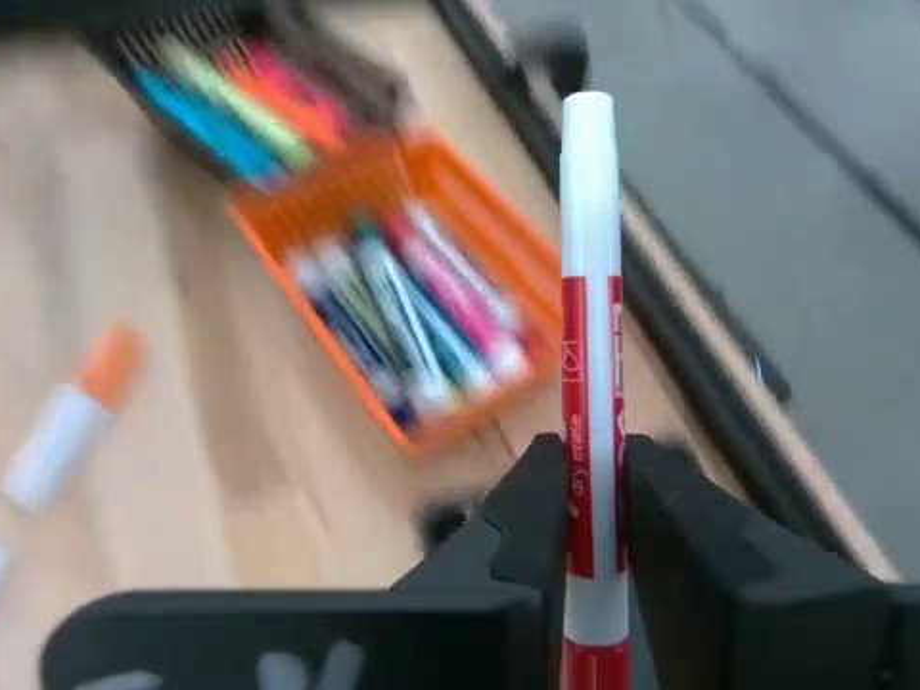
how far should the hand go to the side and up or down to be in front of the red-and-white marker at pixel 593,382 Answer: 0.1 cm to the left and 1.6 cm up to line up with the red-and-white marker at pixel 593,382.
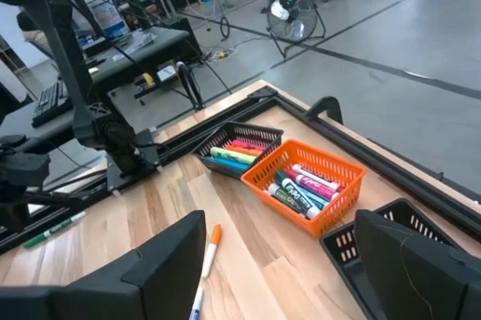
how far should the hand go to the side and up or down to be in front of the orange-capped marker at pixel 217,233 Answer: 6.2 cm to the left and 20.1 cm down to line up with the orange-capped marker at pixel 217,233.
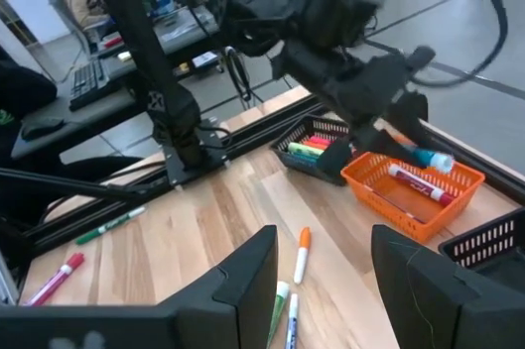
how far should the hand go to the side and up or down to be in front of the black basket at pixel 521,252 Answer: 24.5 cm to the right and 14.7 cm down to line up with the black basket at pixel 521,252.
